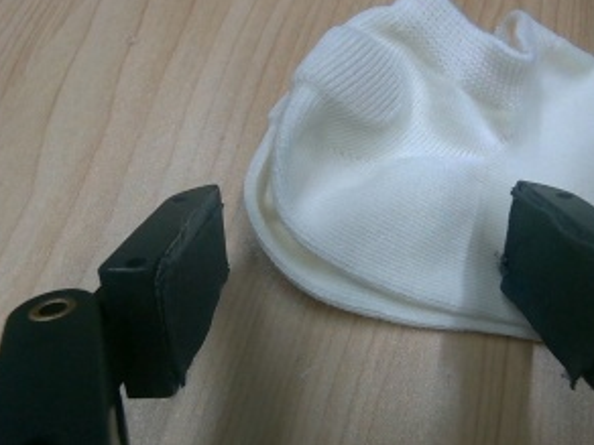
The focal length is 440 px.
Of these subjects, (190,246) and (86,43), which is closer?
(190,246)

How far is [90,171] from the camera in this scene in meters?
0.12

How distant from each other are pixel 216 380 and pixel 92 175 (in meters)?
0.07

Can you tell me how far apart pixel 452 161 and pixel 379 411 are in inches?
2.22

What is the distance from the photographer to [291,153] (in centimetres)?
9.0

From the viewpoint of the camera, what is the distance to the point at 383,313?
3.73 inches

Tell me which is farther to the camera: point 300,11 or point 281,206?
point 300,11

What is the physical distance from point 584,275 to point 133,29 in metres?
0.15

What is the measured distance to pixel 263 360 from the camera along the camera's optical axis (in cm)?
9.8

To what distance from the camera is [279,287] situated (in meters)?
0.10

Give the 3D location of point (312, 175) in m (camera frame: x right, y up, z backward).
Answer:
(0.003, 0.010, -0.093)

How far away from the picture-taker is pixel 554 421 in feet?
0.29

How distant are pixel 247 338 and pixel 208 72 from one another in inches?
3.25

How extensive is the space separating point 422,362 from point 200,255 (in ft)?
0.17

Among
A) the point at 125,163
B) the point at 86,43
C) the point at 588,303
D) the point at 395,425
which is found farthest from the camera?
the point at 86,43

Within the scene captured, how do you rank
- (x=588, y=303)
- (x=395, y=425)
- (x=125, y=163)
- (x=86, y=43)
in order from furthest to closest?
(x=86, y=43) → (x=125, y=163) → (x=395, y=425) → (x=588, y=303)

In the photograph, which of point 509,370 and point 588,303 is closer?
point 588,303

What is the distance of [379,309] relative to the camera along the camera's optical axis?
0.09 m

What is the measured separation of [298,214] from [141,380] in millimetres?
41

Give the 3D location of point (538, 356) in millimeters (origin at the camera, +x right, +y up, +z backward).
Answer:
(54, -30, -94)

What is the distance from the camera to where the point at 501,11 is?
14.4 centimetres

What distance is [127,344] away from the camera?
0.07 m

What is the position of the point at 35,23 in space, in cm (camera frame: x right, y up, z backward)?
(-8.5, 6.5, -15.1)
